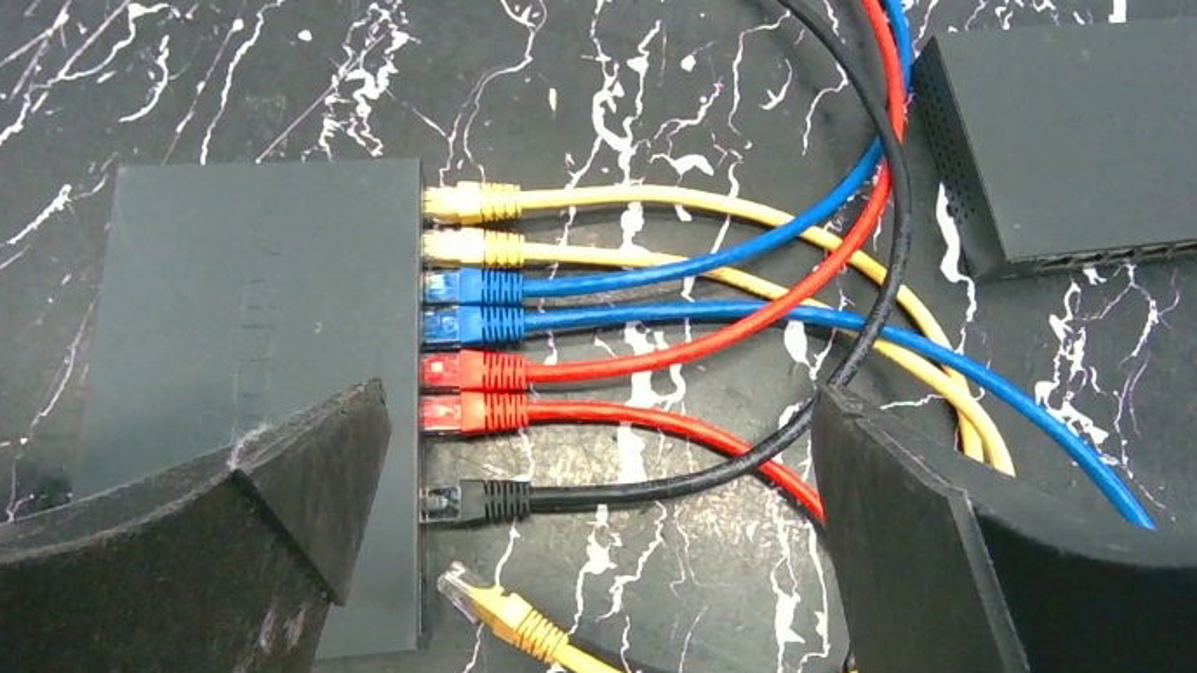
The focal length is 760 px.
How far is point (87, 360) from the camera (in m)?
0.252
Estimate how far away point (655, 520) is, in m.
0.255
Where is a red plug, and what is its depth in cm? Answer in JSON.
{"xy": [472, 367], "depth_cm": 24.8}
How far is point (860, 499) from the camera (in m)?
0.118
